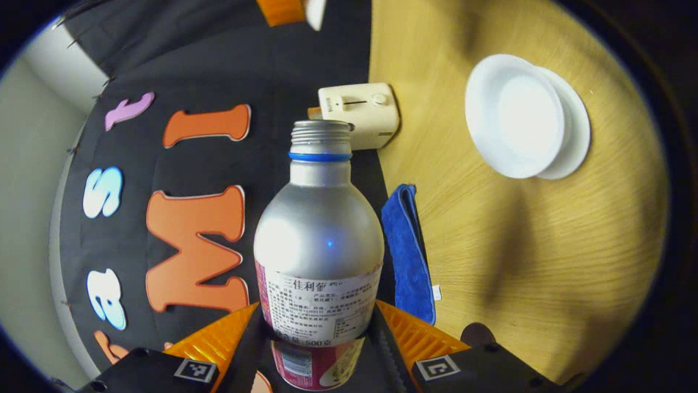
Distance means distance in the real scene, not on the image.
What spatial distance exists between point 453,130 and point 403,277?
33.4 cm

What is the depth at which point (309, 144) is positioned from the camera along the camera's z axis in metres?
0.09

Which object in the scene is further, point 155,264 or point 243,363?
point 155,264

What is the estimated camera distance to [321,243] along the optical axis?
0.278 feet

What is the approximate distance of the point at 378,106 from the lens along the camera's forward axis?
45.1 cm

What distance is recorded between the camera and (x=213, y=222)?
1.701 feet

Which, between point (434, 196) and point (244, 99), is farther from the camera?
point (244, 99)

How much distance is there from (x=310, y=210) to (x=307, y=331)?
0.06m

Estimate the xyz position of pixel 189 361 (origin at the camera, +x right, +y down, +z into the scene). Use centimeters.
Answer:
(-5.6, 7.0, 5.0)

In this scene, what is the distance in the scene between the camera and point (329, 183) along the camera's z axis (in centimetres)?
9.5

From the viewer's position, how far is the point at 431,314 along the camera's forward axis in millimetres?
339

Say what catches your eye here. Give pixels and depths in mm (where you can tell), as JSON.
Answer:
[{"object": "dark round coaster", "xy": [479, 333], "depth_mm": 205}, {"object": "white teacup", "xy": [513, 116]}, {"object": "silver water bottle", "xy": [318, 233]}]

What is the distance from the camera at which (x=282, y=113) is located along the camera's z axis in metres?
0.58

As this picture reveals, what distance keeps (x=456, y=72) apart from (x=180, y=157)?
2.306 ft

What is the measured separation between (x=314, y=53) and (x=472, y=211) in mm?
629

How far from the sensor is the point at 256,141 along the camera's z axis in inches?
22.82

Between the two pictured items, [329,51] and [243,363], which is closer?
[243,363]

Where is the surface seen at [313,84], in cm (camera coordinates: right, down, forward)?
(-8.6, -35.9, 58.6)
